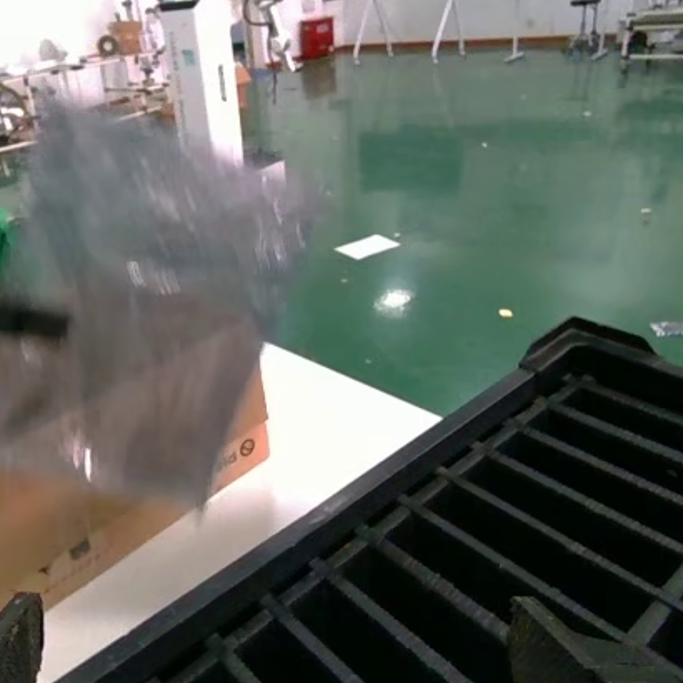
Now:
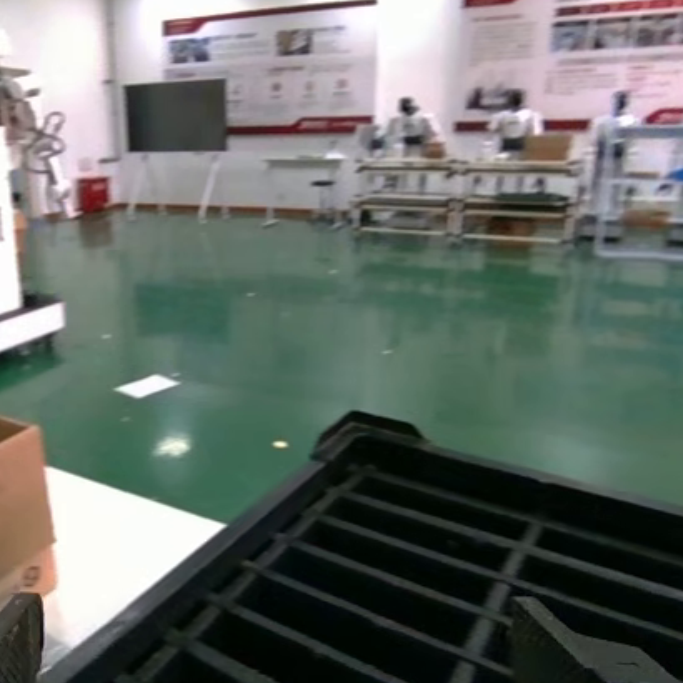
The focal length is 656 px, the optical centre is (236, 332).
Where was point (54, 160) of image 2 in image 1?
[274, 10]
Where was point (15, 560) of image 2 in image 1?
[234, 434]
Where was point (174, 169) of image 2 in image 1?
[404, 0]
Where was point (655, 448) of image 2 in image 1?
out of view
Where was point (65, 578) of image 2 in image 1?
[275, 452]
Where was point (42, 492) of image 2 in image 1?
[256, 376]
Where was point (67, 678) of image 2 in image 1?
[268, 560]
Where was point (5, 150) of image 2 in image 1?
[227, 3]
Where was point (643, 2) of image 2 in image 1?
out of view
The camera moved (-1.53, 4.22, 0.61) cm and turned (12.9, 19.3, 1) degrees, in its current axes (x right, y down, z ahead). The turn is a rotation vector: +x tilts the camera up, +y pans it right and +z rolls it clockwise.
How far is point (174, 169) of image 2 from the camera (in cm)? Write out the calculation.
Same point in image 1: (404, 0)
Lens distortion: small
Without the rotation = (404, 0) rotated by (-12.9, -19.3, -1) degrees = (170, 175)
Shift in y = 175 − 169 = 6 px, too small to triangulate
Estimated depth ≈ 774.8 cm
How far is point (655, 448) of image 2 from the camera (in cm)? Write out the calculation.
Same point in image 1: out of view, so can't triangulate
Estimated depth ≈ 241.7 cm
